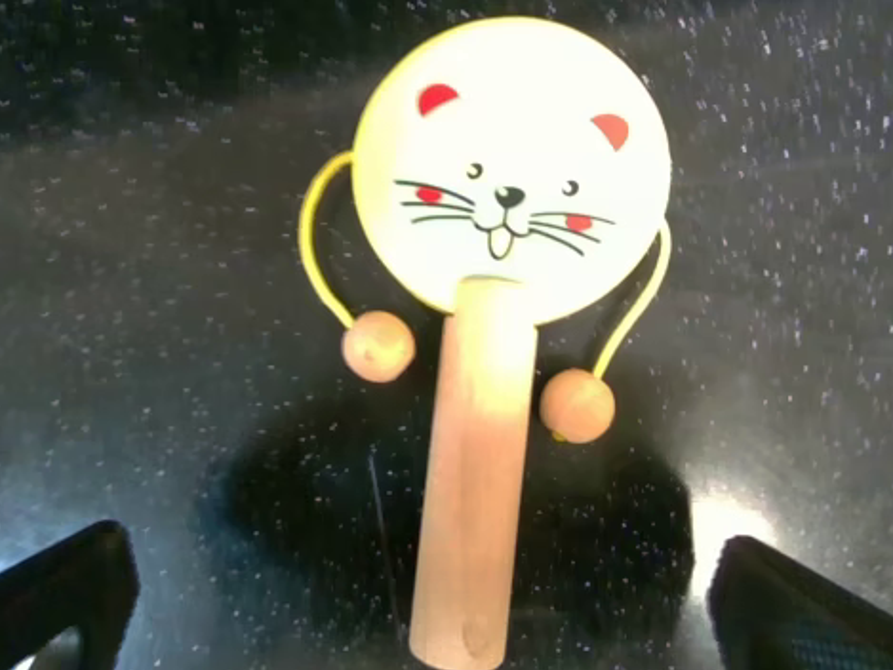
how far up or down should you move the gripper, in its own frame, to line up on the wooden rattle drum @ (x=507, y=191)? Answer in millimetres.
Up 49 mm
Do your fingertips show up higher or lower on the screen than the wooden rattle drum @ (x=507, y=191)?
Lower
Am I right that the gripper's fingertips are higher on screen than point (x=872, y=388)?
No
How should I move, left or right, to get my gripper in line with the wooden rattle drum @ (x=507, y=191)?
Right
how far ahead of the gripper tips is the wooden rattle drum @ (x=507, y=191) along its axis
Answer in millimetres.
Approximately 26 mm
